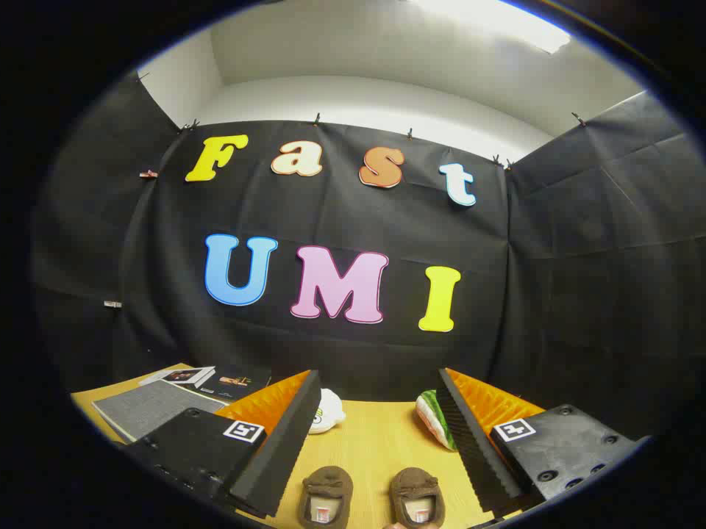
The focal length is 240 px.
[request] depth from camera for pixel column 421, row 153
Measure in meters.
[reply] 1.128 m
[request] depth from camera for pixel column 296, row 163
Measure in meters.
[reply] 1.036 m
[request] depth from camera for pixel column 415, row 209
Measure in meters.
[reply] 1.062 m
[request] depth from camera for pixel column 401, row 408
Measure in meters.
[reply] 0.676 m
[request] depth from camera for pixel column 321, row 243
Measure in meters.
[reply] 0.987 m
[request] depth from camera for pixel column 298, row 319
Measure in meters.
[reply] 0.927 m
